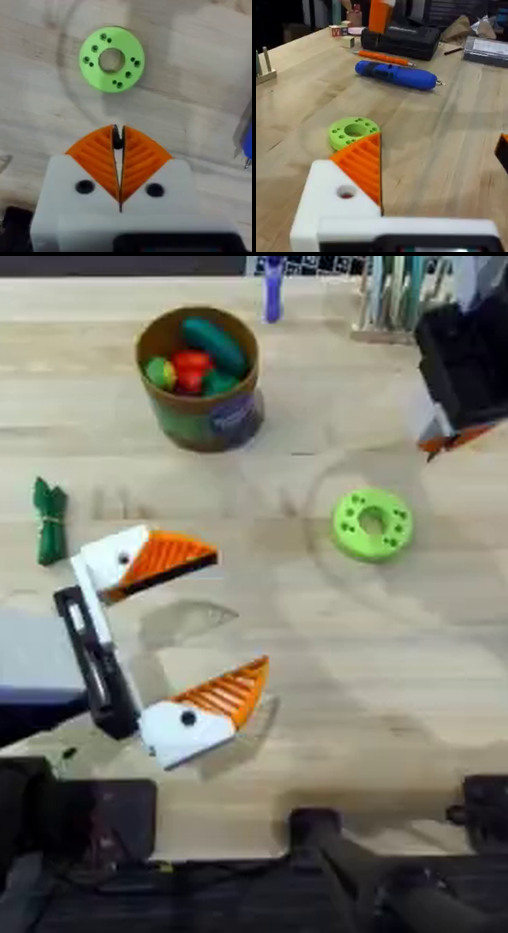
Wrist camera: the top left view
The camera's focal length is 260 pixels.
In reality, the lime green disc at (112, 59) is 8.7 centimeters wide.
